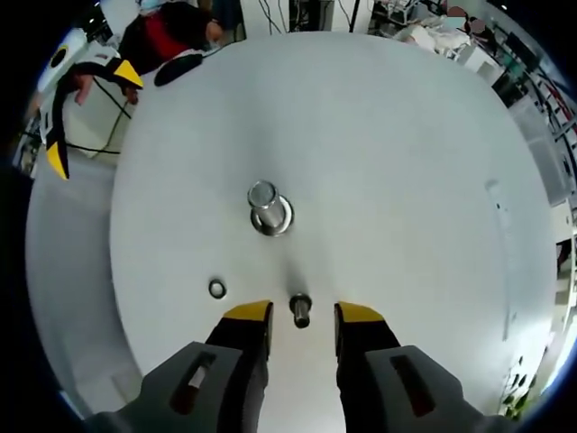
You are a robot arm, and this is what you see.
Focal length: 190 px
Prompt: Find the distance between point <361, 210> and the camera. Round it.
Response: 17 cm

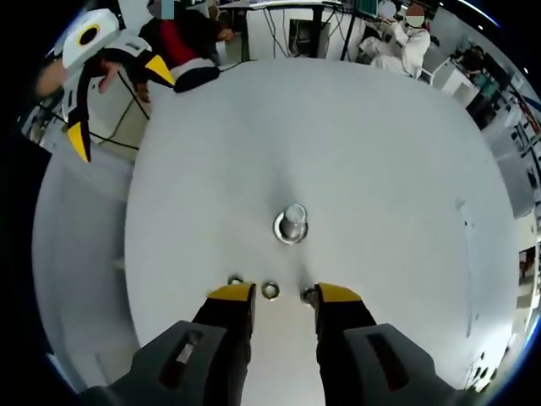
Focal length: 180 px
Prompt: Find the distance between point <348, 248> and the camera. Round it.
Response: 19 cm

